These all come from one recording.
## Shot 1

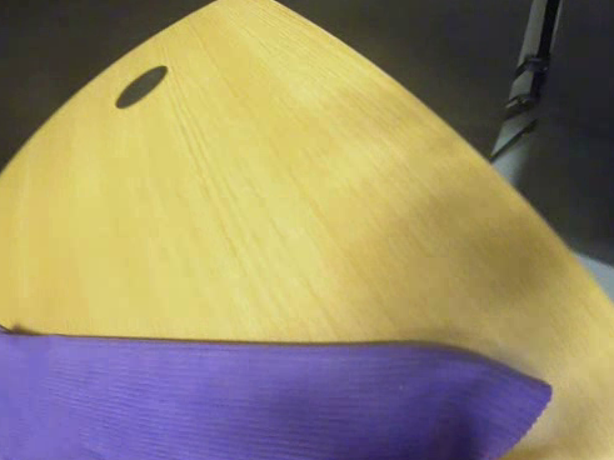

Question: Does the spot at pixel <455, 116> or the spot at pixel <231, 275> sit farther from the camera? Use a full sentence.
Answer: Of the spot at pixel <455, 116> and the spot at pixel <231, 275>, the one farther from the camera is the spot at pixel <455, 116>.

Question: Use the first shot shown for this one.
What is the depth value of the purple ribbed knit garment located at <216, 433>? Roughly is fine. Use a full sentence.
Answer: From the look of it, the purple ribbed knit garment located at <216, 433> is 15 centimeters from the camera.

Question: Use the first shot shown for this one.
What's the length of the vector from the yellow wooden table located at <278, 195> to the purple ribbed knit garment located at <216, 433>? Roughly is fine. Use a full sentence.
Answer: Measured point to point, the yellow wooden table located at <278, 195> and the purple ribbed knit garment located at <216, 433> are 13 centimeters apart.

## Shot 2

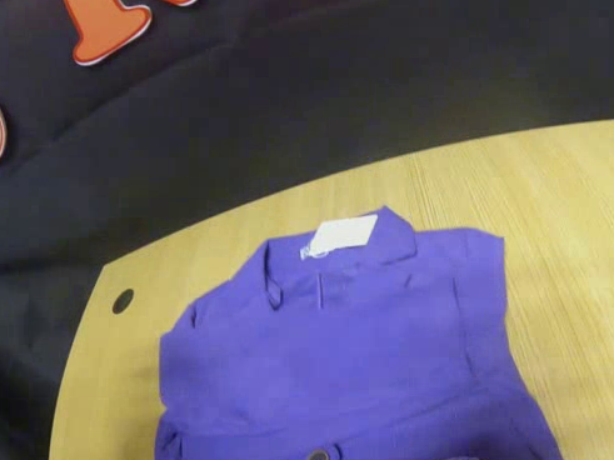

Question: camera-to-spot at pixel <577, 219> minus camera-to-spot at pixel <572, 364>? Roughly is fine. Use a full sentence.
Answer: Measured from the camera, the spot at pixel <577, 219> sits behind the spot at pixel <572, 364> by 13 centimeters.

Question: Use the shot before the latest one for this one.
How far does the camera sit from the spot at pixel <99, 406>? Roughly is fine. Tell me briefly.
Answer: The depth of the spot at pixel <99, 406> is 18 centimeters.

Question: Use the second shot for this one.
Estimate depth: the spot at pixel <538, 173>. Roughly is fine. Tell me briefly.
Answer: The spot at pixel <538, 173> sits 48 centimeters from the camera.

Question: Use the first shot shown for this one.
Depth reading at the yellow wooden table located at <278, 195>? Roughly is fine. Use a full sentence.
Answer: The distance from the camera to the yellow wooden table located at <278, 195> is 20 centimeters.

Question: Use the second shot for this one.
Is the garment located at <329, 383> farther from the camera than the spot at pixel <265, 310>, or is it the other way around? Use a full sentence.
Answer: Of the garment located at <329, 383> and the spot at pixel <265, 310>, the one farther from the camera is the spot at pixel <265, 310>.

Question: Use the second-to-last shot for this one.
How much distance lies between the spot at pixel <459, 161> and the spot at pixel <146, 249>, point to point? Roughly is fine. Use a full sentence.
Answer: As the crow flies, the spot at pixel <459, 161> to the spot at pixel <146, 249> is 17 centimeters.

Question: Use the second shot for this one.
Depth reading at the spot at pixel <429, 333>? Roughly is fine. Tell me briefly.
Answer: The spot at pixel <429, 333> sits 34 centimeters from the camera.

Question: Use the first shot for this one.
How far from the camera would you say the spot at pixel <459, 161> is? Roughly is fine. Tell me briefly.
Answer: The spot at pixel <459, 161> sits 18 centimeters from the camera.

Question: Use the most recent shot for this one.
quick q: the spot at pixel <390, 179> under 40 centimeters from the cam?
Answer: no

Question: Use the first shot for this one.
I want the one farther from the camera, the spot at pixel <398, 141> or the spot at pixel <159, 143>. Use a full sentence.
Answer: Of the pair the spot at pixel <398, 141> and the spot at pixel <159, 143>, the one farther out is the spot at pixel <159, 143>.

